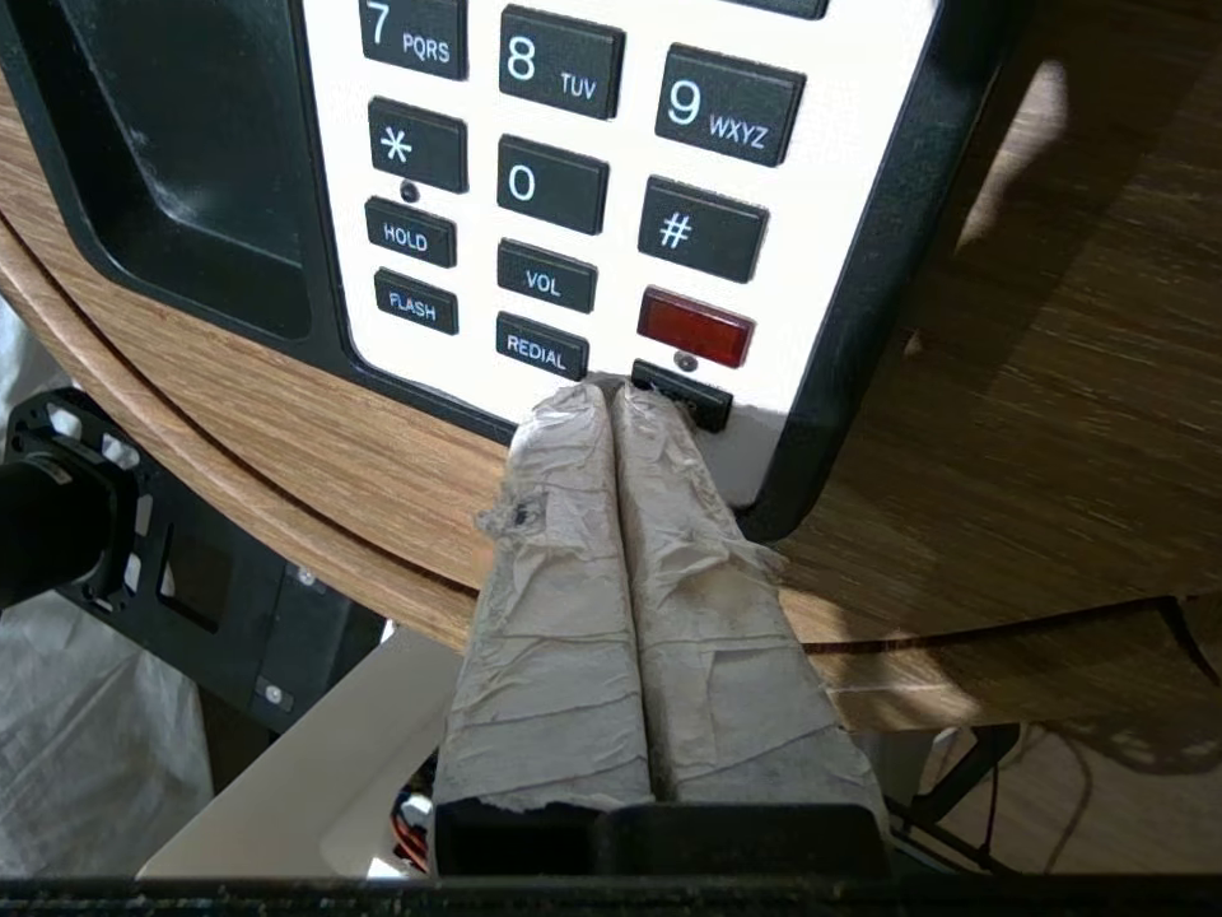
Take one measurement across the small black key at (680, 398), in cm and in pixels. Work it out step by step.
True size: about 1.5 cm
Endpoints: (630, 379), (728, 416)
Size in the image = sqrt((728 - 630)^2 + (416 - 379)^2) = 105 px
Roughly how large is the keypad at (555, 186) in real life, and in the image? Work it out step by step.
True size: about 1.5 cm
Endpoints: (498, 171), (604, 200)
Size in the image = sqrt((604 - 498)^2 + (200 - 171)^2) = 110 px
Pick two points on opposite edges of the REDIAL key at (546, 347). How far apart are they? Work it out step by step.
True size: about 1.5 cm
Endpoints: (496, 330), (588, 363)
Size in the image = sqrt((588 - 496)^2 + (363 - 330)^2) = 98 px
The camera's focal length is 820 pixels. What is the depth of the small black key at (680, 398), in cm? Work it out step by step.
Depth = focal length * true size / size in the image = 820 * 1.5 / 105 = 11.7 cm
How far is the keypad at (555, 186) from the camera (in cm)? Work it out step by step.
Depth = focal length * true size / size in the image = 820 * 1.5 / 110 = 11.2 cm
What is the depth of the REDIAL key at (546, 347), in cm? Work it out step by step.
Depth = focal length * true size / size in the image = 820 * 1.5 / 98 = 12.6 cm
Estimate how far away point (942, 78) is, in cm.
7.9
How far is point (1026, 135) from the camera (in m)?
0.10
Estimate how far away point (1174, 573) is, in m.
0.13
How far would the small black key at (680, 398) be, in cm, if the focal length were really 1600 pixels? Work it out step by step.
Depth = focal length * true size / size in the image = 1600 * 1.5 / 105 = 22.9 cm
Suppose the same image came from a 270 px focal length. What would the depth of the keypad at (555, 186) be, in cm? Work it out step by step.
Depth = focal length * true size / size in the image = 270 * 1.5 / 110 = 3.7 cm
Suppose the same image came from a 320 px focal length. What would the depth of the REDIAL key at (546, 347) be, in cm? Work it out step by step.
Depth = focal length * true size / size in the image = 320 * 1.5 / 98 = 4.9 cm
